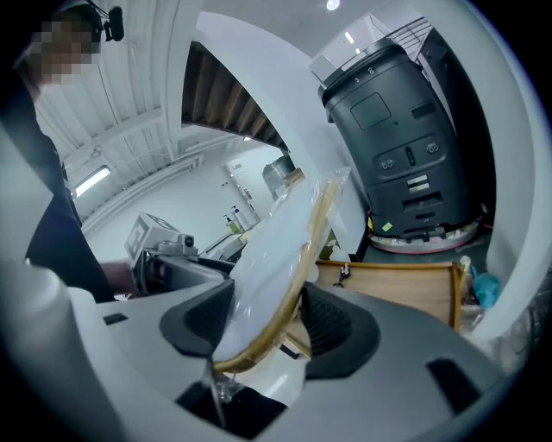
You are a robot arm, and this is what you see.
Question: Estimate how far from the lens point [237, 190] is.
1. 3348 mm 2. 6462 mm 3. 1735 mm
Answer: 1. 3348 mm

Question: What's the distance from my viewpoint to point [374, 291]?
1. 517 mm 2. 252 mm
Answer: 2. 252 mm

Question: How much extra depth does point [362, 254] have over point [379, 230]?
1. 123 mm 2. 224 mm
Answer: 1. 123 mm

